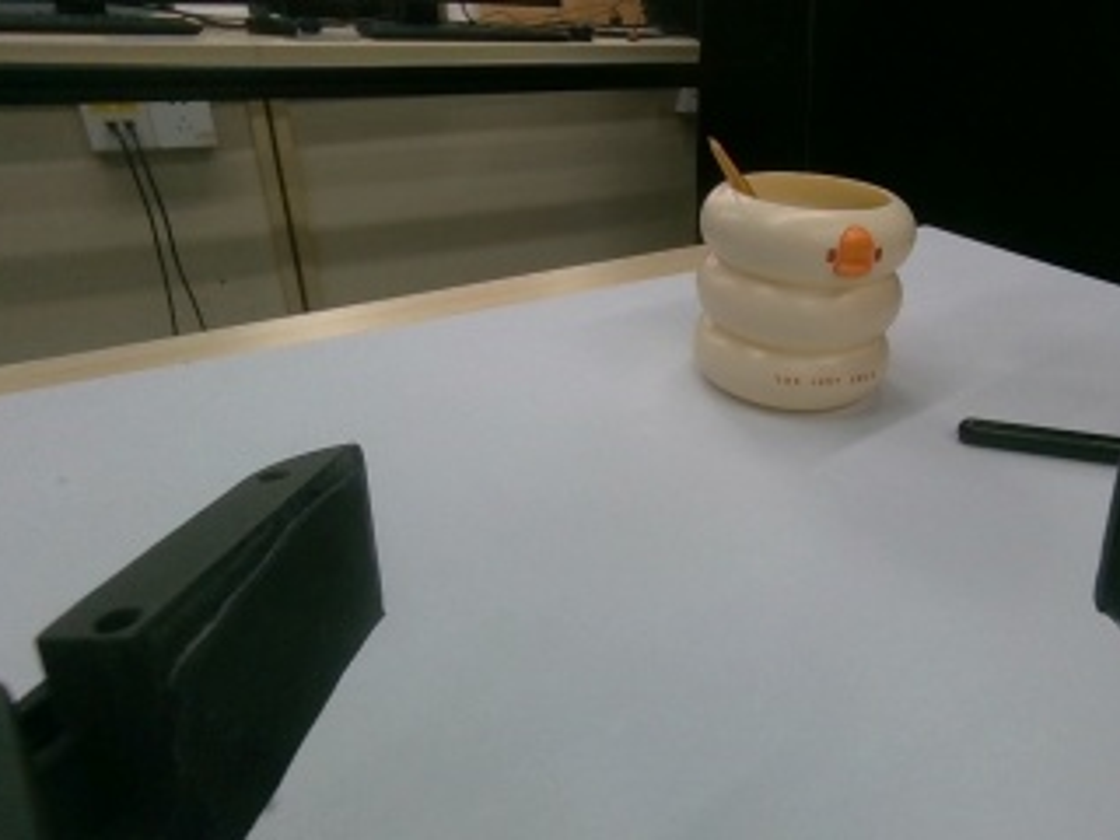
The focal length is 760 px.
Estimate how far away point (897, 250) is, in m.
0.343
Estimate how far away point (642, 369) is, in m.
0.411
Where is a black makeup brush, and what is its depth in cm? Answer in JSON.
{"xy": [1041, 442], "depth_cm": 34.9}
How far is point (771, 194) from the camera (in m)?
0.395
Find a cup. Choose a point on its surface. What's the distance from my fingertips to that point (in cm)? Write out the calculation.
Where the fingertips would meet: pixel (726, 471), depth ≈ 11.4 cm
Cup: pixel (806, 239), depth ≈ 33.1 cm
Forward = object depth - fingertip depth = 33.1 - 11.4 = 21.7 cm
Right of the fingertips ≈ 5.4 cm
Down from the fingertips ≈ -8.7 cm
Straight-line distance = √(forward² + right² + down²) = √(21.7² + 5.4² + (-8.7)²) = 24.0 cm
